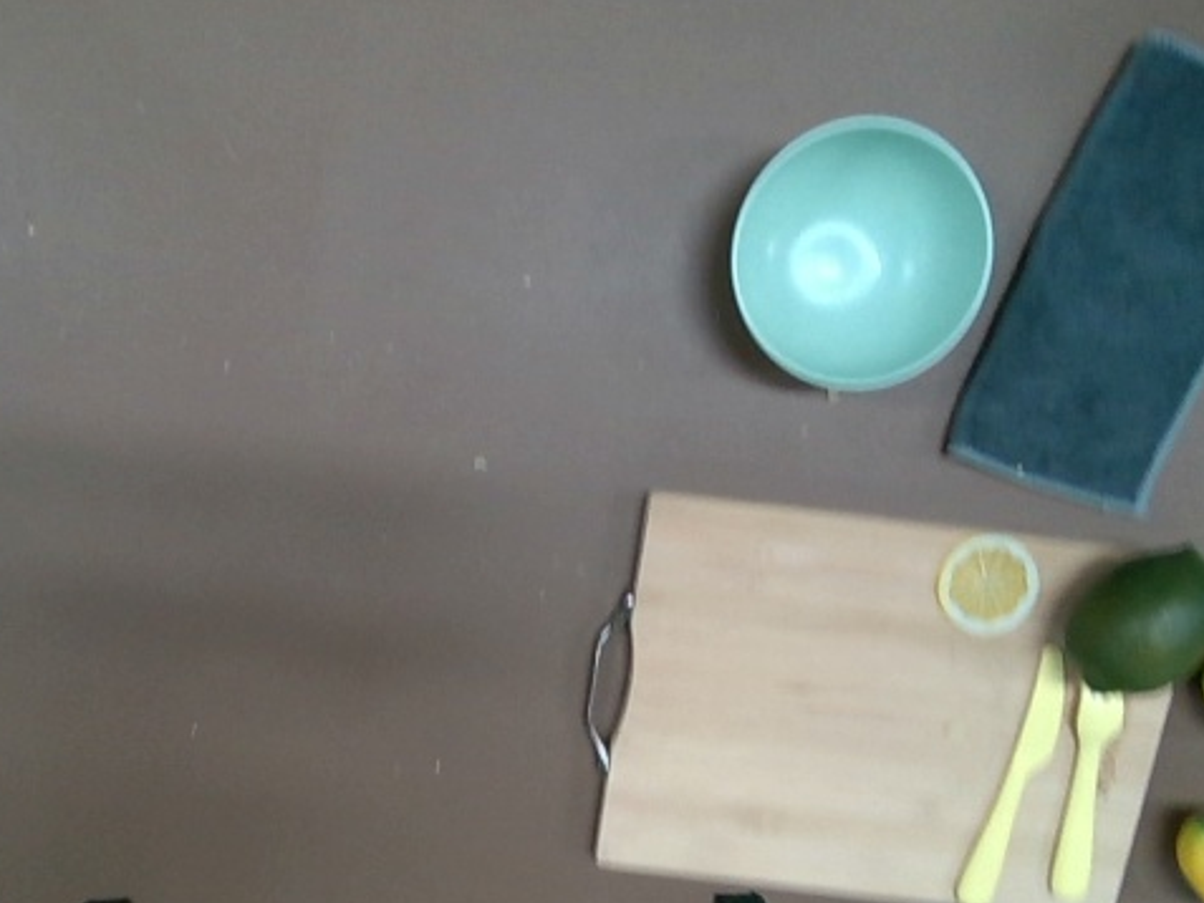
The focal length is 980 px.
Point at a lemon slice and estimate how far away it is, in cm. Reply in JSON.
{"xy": [988, 583], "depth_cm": 57.3}
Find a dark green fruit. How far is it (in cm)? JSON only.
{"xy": [1147, 621], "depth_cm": 51.6}
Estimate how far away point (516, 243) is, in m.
0.555
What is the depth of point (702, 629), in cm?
58.7
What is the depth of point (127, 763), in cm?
62.5
